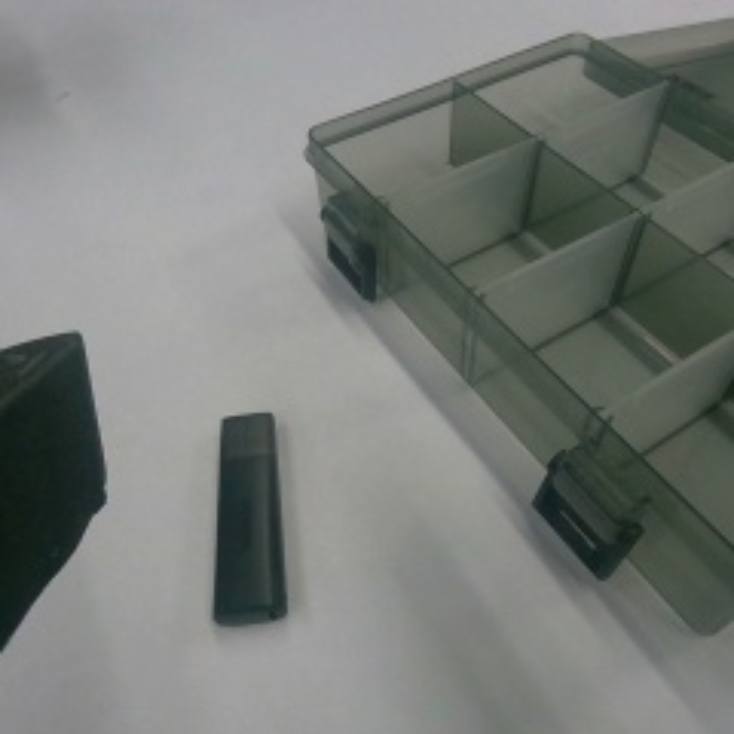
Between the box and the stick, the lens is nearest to the stick.
